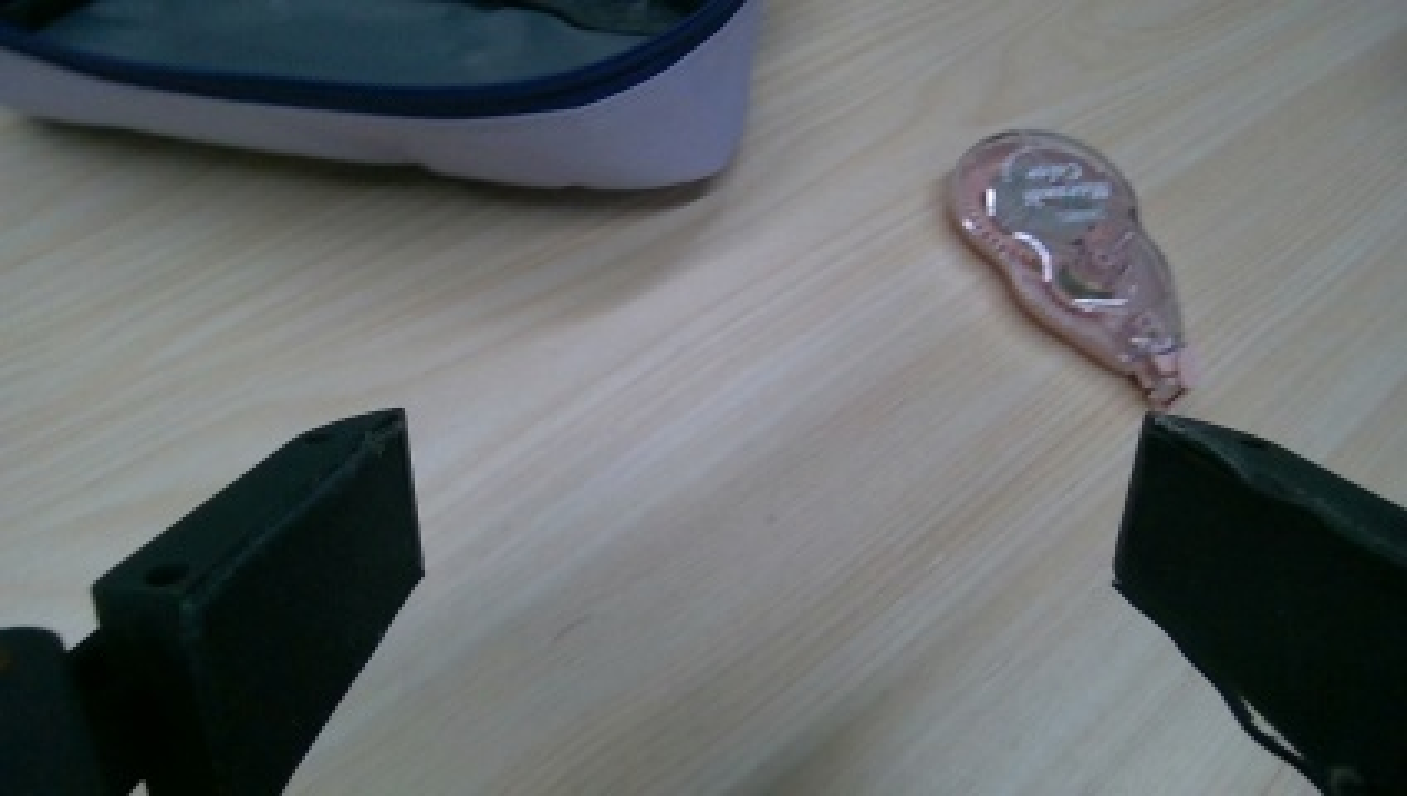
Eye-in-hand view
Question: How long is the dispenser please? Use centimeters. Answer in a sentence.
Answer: My estimate is 8.6 cm.

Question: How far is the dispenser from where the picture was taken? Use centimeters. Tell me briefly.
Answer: About 19.5 cm.

